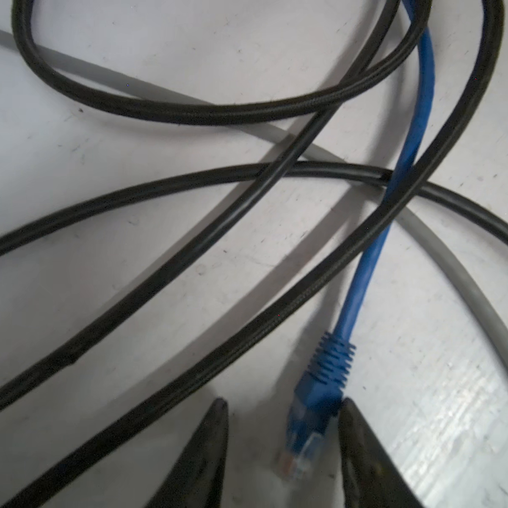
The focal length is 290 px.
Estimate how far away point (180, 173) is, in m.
0.119
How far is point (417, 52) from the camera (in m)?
0.129
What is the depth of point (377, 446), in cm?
7.2
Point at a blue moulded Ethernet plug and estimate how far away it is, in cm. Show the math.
Pixel: (318, 392)
Edges: (293, 399), (333, 416)
Size in pixels = sqrt((333 - 293)^2 + (416 - 399)^2) = 43 px
Real size ≈ 1.4 cm
Distance = focal length * real size / size in pixels = 290 * 1.4 / 43 = 9.4 cm
